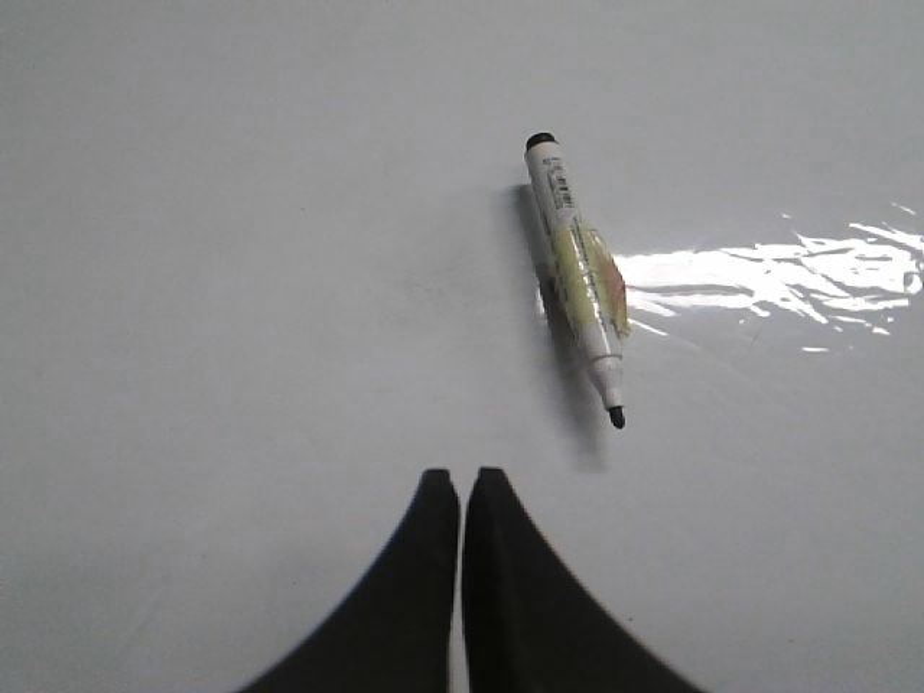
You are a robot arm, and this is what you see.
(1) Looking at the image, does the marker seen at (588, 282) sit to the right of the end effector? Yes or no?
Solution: Yes
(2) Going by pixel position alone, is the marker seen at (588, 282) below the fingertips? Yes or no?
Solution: No
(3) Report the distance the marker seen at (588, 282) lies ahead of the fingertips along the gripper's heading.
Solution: Approximately 166 mm
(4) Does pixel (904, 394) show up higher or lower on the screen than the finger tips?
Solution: Higher
